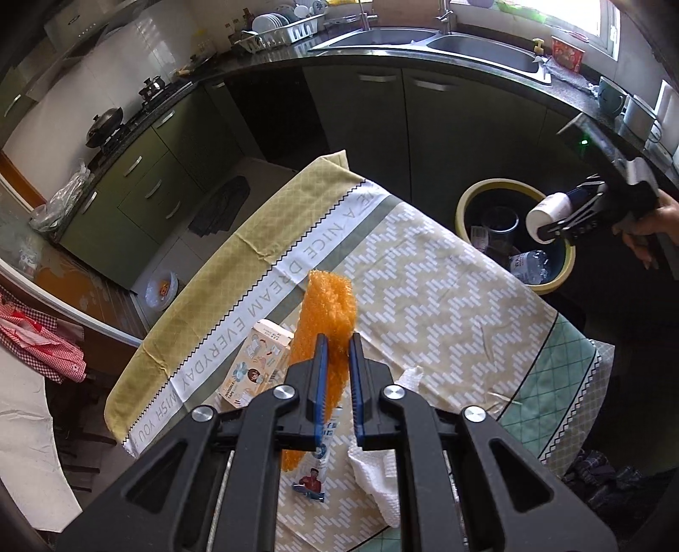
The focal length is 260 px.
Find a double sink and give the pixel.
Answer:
[424,43]

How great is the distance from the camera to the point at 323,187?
39.4 cm

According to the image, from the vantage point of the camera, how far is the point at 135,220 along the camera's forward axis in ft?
4.01

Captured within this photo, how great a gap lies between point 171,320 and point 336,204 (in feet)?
1.02

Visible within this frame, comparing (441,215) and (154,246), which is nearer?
(441,215)

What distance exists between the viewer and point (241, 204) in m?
1.54

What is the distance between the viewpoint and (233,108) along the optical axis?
1179 millimetres

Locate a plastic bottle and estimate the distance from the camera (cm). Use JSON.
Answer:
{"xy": [528, 263], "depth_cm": 36.2}

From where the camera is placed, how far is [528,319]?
9.77 inches

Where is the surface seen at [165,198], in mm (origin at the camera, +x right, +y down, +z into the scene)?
(-1086, -505, 1344)

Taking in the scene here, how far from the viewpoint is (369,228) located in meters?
0.35

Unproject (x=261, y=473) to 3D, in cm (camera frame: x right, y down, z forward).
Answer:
(-1.6, 4.2, 4.3)

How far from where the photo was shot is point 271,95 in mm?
930

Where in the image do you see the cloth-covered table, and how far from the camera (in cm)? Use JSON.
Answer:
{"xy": [424, 271], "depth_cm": 30.8}

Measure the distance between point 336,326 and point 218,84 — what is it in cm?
154.6

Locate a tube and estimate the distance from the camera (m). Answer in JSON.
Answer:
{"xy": [316, 467], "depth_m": 0.230}

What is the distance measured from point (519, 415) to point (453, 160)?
0.75m

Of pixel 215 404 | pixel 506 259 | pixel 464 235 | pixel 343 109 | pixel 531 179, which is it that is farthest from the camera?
pixel 343 109

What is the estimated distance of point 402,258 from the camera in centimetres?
32.3

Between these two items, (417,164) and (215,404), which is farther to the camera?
(417,164)

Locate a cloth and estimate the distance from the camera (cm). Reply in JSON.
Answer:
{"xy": [221, 204], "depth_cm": 159.4}

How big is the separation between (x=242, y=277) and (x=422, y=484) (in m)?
0.36

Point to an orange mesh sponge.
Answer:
(326, 309)
